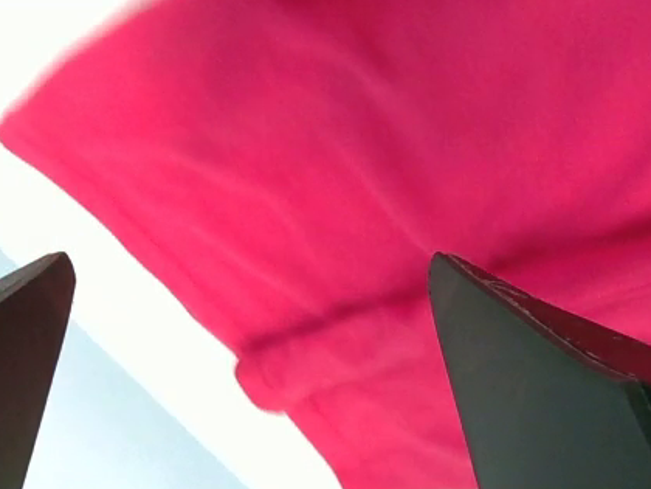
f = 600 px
**Question:** Tell me whether the cloth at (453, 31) sits left of the fingers. (yes/no)
**Answer:** no

